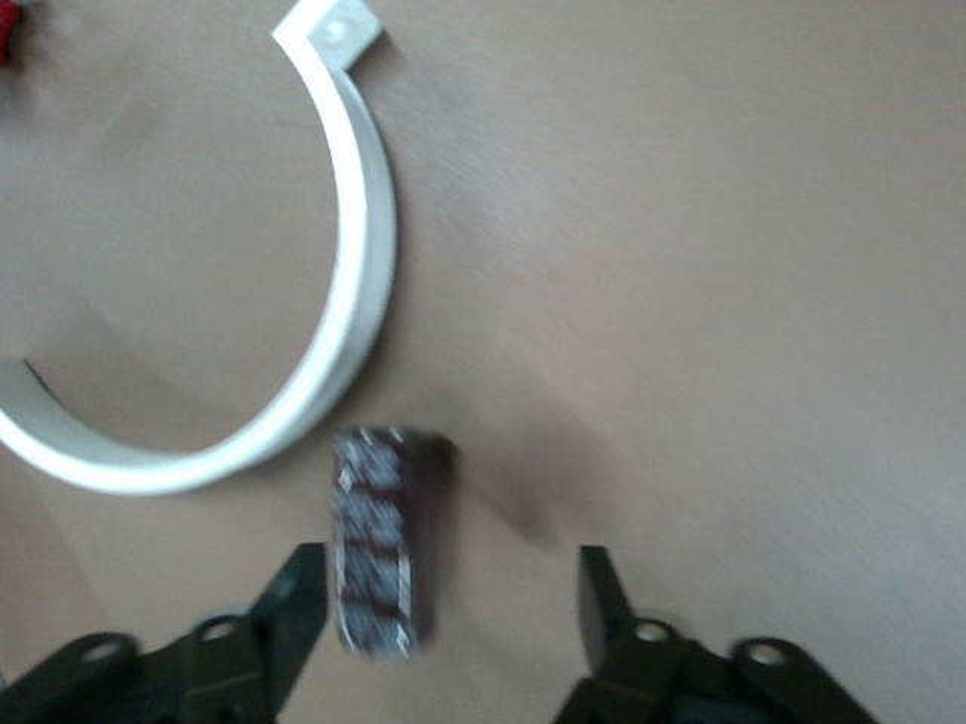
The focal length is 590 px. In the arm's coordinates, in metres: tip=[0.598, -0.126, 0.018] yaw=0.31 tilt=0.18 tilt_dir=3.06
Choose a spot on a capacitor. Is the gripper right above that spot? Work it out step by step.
Capacitor: at (378, 558)
Spot straight below the gripper: (467, 562)
Gap right in the image: about -0.020 m
Gap up in the image: about 0.010 m
Image right, in the arm's axes = (cos(yaw), sin(yaw)) = (cos(0.31), sin(0.31)) = (0.952, 0.305)
Image up, in the arm's axes = (-sin(yaw), cos(yaw)) = (-0.305, 0.952)
Move = gap right * image right + gap up * image up = -0.020 * (0.952, 0.305) + 0.010 * (-0.305, 0.952) = (-0.022, 0.003) m
New position = tip + move = (0.598, -0.126) + (-0.022, 0.003) = (0.576, -0.123) m
Distance to move = sqrt((-0.022)^2 + 0.003^2) = 0.022 m
Lined up (within 0.02 m)? 0.022 >= 0.02, so no
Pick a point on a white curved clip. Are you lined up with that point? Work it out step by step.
White curved clip: at (326, 362)
Spot straight below the gripper: (467, 562)
Gap right in the image: about -0.036 m
Gap up in the image: about 0.064 m
Image right, in the arm's axes = (cos(yaw), sin(yaw)) = (cos(0.31), sin(0.31)) = (0.952, 0.305)
Image up, in the arm's axes = (-sin(yaw), cos(yaw)) = (-0.305, 0.952)
Move = gap right * image right + gap up * image up = -0.036 * (0.952, 0.305) + 0.064 * (-0.305, 0.952) = (-0.054, 0.050) m
New position = tip + move = (0.598, -0.126) + (-0.054, 0.050) = (0.544, -0.076) m
Distance to move = sqrt((-0.054)^2 + 0.050^2) = 0.074 m
Lined up (within 0.02 m)? 0.074 >= 0.02, so no
